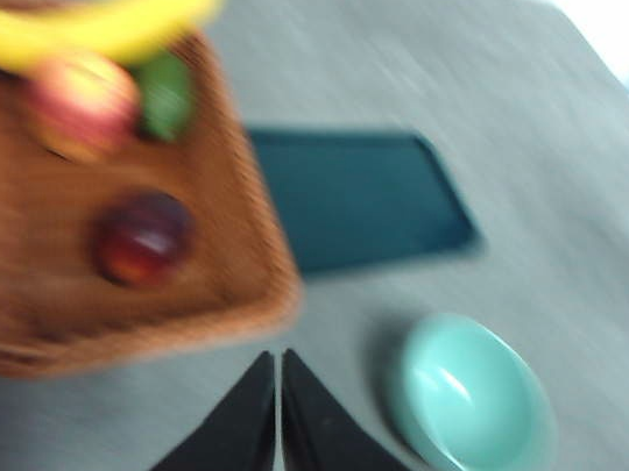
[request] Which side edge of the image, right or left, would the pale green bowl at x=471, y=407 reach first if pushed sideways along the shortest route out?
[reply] right
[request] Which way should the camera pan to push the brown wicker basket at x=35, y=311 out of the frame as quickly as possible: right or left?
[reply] right
